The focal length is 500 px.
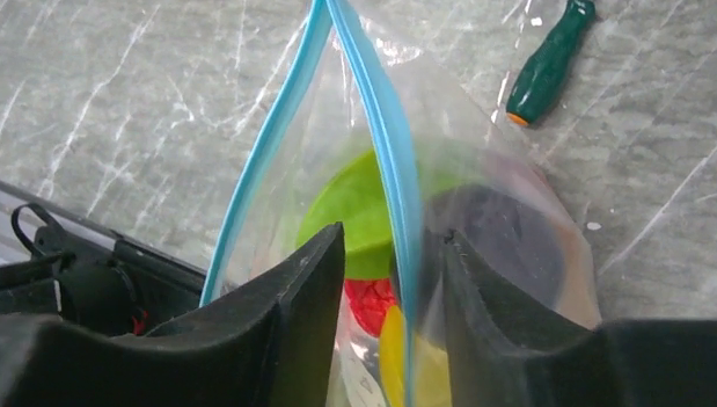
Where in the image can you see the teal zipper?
(394, 146)

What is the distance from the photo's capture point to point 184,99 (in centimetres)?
43.5

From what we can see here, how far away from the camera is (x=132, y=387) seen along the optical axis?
0.047 m

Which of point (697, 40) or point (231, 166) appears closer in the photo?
point (697, 40)

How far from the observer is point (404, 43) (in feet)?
1.161

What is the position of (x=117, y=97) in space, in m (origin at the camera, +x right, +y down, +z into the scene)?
(-0.212, -0.094, 0.462)

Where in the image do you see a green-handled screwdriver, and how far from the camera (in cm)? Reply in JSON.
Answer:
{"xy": [548, 66], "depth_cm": 30.3}

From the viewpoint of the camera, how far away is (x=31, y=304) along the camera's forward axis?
0.359 meters

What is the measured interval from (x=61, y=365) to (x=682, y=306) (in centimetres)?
35.3

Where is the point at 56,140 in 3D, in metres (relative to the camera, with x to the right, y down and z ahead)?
(-0.280, -0.059, 0.493)

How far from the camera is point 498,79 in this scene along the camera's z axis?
335 mm

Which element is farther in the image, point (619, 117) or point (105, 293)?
point (105, 293)

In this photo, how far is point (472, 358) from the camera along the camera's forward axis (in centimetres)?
7.8

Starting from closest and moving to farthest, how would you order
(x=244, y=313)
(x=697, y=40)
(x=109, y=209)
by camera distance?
(x=244, y=313) < (x=697, y=40) < (x=109, y=209)

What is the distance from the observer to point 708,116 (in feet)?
0.947

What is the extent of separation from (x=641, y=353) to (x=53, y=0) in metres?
0.577

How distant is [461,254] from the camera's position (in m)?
0.116

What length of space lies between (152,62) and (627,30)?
0.378 m

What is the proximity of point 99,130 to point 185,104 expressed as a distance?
97mm
